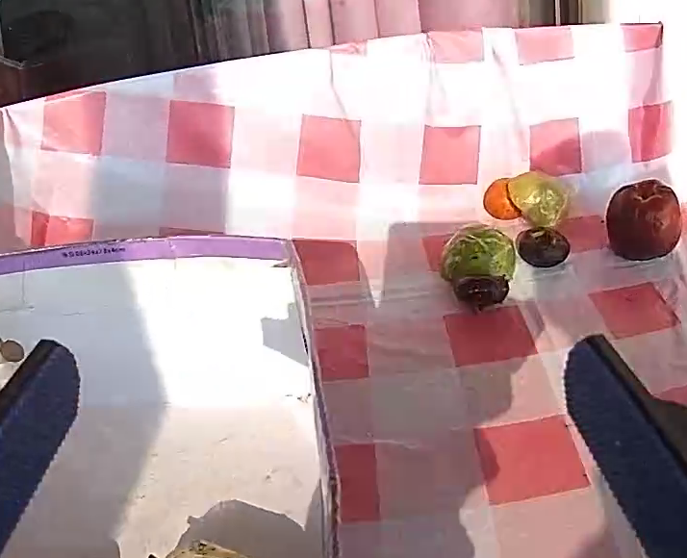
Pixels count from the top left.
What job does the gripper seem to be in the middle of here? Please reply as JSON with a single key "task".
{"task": "picking up or sorting produce on a table"}
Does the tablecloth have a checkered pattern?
Yes, the cloth has a checkered pattern.
Find the distance between pixel (181, 338) and the camera. Use cm. A rough figure will do.
about 35 cm
Is the white purple-rimmed cardboard box @ (134, 258) further back in the scene than pixel (456, 299)?
no
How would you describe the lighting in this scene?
Bright, harsh sunlight with shadows
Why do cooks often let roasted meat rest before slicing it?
Resting helps the meat hold on to its juices when it is cut.
How far is pixel (188, 289) from me, looking through this camera? Use cm. A rough figure will do.
about 33 cm
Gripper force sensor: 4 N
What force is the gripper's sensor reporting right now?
4 N
